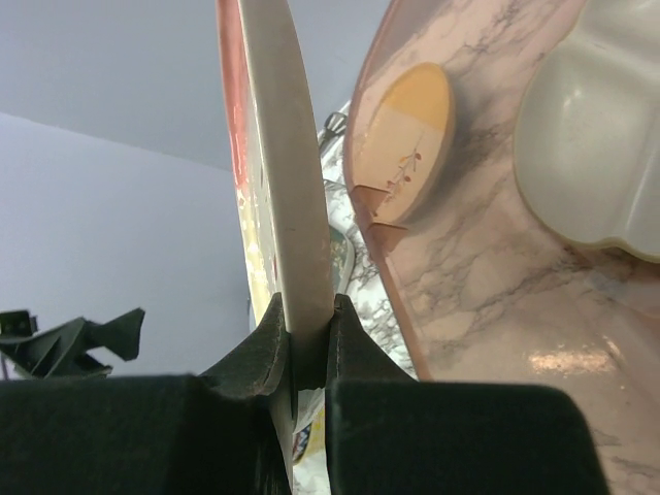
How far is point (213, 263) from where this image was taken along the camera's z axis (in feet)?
3.296

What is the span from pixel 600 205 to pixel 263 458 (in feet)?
0.807

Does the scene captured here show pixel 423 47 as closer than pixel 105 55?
Yes

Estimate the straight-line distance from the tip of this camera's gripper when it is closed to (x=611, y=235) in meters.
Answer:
0.190

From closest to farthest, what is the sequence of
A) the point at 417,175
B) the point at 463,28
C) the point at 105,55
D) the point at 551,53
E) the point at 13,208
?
the point at 551,53 < the point at 417,175 < the point at 463,28 < the point at 105,55 < the point at 13,208

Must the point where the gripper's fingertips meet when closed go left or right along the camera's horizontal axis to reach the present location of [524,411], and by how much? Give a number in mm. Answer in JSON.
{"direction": "right", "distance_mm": 21}

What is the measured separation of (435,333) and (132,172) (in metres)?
0.845

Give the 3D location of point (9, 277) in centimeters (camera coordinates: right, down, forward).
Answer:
(-65.2, 5.7, 80.7)

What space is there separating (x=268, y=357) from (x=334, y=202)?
2.058ft

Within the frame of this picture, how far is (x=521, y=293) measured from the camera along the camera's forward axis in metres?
0.332

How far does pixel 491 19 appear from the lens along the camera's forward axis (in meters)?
0.436

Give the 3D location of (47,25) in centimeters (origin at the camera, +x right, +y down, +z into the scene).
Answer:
(-45.2, -35.6, 63.5)

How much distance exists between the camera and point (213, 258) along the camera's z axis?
1007 mm

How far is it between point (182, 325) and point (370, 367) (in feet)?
3.095

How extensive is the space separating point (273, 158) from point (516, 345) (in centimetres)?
29.9

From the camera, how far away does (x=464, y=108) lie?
44.5cm

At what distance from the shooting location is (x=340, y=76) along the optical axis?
2.294ft

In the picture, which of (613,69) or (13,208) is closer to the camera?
(613,69)

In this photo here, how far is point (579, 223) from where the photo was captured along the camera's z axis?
25.2 centimetres

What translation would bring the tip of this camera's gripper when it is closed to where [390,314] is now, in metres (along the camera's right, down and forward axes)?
(0.076, 0.058, 0.342)

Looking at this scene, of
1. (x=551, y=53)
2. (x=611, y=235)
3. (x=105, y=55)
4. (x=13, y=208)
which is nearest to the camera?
(x=611, y=235)

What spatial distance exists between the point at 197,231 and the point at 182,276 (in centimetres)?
11.9

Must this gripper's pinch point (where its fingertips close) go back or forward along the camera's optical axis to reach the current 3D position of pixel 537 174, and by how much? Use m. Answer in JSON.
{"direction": "forward", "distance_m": 0.140}

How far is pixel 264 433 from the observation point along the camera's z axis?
7.1cm

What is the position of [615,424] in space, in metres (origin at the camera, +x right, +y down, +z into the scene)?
(0.175, 0.108, 0.248)

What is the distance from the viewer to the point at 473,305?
37.5 centimetres

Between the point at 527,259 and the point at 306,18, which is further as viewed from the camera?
the point at 306,18
